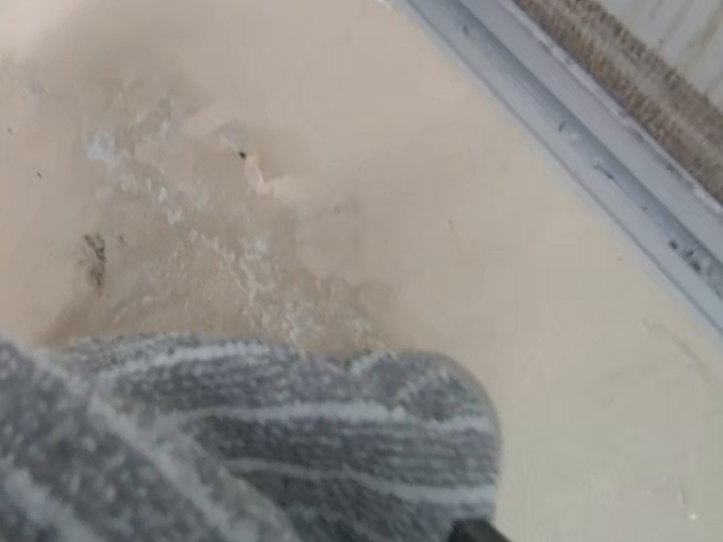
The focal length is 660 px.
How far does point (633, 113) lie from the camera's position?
29.3cm

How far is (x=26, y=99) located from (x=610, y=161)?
23.1cm

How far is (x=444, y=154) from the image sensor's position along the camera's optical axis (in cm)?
24.5

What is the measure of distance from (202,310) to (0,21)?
0.16 meters

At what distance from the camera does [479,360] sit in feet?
0.75

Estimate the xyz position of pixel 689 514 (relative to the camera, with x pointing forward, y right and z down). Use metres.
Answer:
(0.221, 0.078, 0.057)

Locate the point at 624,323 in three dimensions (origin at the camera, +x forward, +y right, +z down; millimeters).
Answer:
(232, 69, 12)

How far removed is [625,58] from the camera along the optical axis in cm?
27.7

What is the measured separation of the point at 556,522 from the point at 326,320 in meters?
0.08

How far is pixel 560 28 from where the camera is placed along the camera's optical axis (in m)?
0.29

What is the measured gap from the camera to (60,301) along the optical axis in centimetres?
22.9

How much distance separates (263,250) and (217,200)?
0.03 meters

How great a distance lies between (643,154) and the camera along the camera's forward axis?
0.29 m

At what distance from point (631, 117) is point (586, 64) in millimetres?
24

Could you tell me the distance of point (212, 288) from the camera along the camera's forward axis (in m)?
0.23

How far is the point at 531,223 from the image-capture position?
239 mm

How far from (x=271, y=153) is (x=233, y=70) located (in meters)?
0.04

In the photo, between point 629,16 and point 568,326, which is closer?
point 568,326

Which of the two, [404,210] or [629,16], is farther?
[629,16]

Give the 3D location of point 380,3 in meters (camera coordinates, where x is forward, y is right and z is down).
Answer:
(0.258, 0.006, -0.093)
